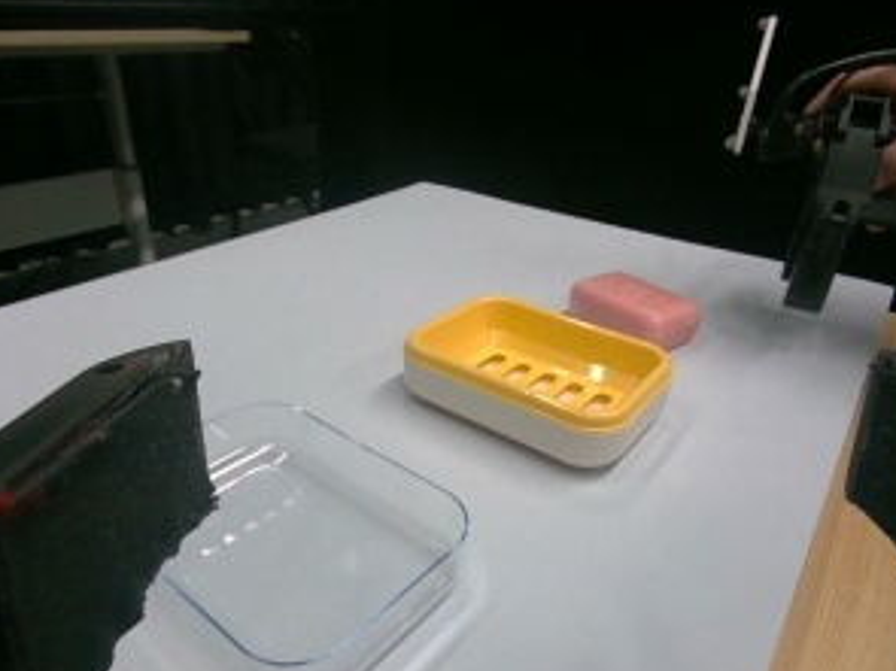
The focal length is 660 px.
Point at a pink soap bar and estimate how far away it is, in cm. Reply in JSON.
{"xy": [618, 302], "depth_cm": 43.4}
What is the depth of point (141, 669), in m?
0.218
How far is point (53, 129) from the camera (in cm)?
193.1
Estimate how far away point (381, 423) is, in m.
0.349
